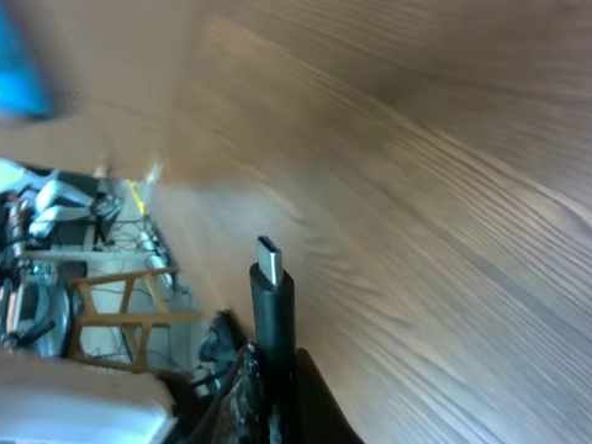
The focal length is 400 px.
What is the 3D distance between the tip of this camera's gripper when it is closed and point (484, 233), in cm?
28.6

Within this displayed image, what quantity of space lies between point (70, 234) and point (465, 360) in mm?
3676

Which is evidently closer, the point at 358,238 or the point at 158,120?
the point at 358,238

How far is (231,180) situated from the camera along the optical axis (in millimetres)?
626

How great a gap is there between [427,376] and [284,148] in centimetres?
32.3

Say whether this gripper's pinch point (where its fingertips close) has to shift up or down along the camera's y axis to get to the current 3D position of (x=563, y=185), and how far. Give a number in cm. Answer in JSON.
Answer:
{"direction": "up", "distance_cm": 6.1}

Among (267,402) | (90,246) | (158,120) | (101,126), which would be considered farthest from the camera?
(90,246)

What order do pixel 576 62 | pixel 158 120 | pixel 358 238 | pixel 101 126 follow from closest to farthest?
1. pixel 576 62
2. pixel 358 238
3. pixel 101 126
4. pixel 158 120

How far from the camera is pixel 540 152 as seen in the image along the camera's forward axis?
0.999 ft

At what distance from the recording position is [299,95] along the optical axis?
1.709 ft

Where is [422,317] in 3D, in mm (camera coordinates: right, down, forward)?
(115, 87, 368)

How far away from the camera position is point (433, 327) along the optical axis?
1.177 feet

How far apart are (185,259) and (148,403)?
36.9cm

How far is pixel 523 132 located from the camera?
31.4 centimetres

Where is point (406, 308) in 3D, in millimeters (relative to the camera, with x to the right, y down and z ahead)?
(104, 82, 380)

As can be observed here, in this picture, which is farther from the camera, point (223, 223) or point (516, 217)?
point (223, 223)

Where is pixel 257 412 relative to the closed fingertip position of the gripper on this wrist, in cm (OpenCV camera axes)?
(-0.4, -0.4, -3.2)

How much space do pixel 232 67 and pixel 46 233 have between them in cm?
303.2

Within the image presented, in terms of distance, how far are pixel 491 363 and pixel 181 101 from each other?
0.69 m

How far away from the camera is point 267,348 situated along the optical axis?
84mm

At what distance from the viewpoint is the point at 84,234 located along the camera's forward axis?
343.6 cm

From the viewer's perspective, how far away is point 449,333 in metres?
0.35

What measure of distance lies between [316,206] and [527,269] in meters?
0.24

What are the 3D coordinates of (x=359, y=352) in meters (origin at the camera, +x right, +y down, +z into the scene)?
(0.066, 0.135, 0.417)

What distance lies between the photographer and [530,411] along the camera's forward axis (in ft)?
0.97

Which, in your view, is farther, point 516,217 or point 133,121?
point 133,121

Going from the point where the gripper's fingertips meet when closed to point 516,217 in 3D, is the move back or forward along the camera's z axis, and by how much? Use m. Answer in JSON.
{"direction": "forward", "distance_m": 0.220}
